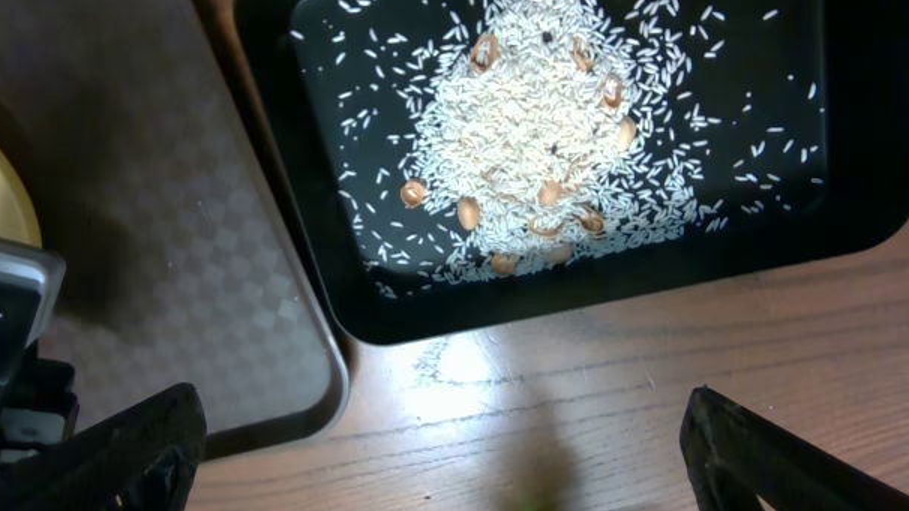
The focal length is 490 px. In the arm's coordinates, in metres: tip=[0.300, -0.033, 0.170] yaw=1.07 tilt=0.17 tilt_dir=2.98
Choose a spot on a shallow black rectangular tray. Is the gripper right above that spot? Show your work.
Shallow black rectangular tray: at (863, 21)
Spot straight below the gripper: (457, 230)
Offset right in the picture: about 0.175 m
Offset up in the picture: about 0.100 m
Picture right, in the arm's axes = (cos(yaw), sin(yaw)) = (cos(1.07), sin(1.07)) = (0.480, 0.877)
Picture up, in the arm's axes = (-sin(yaw), cos(yaw)) = (-0.877, 0.480)
Move = offset right * picture right + offset up * picture up = 0.175 * (0.480, 0.877) + 0.100 * (-0.877, 0.480) = (-0.004, 0.201) m
New position = tip + move = (0.300, -0.033) + (-0.004, 0.201) = (0.296, 0.168) m
Distance to move = sqrt((-0.004)^2 + 0.201^2) = 0.201 m
Lined up (within 0.02 m)? 0.201 >= 0.02, so no
